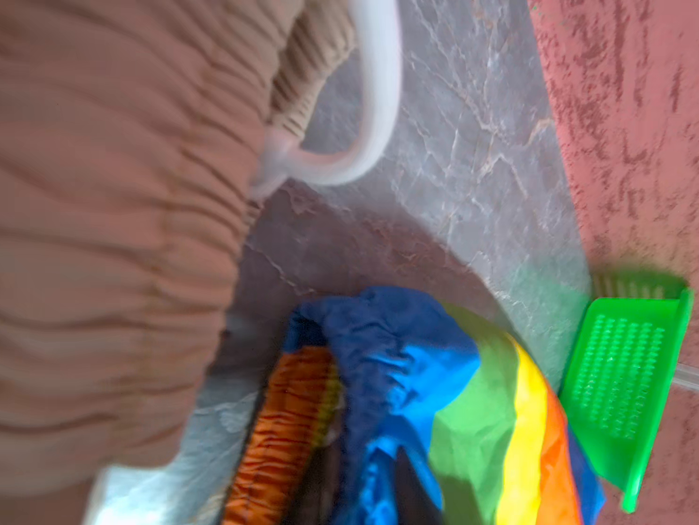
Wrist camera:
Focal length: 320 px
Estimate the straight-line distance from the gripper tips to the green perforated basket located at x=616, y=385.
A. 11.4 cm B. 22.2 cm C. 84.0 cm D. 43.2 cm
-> D.
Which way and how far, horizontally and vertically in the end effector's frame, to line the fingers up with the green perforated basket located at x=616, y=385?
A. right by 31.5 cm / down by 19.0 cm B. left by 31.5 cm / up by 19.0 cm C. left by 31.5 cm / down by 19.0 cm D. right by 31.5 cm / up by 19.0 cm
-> A.
